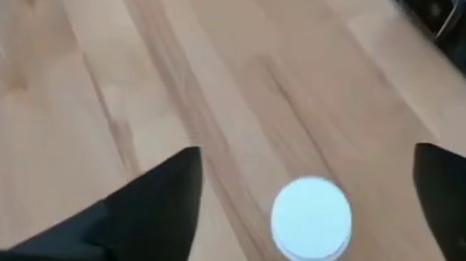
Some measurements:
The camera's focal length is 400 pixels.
**Give me the in-plane correction for aiming the gripper at the round white cap at column 312, row 213. Use a full sentence.**
Depth aside, aligning with the round white cap at column 312, row 213 needs a move of 0.9cm right and 5.6cm down.

**Report the depth value at the round white cap at column 312, row 213. Use a full sentence.**
The round white cap at column 312, row 213 sits 17.6cm from the camera.

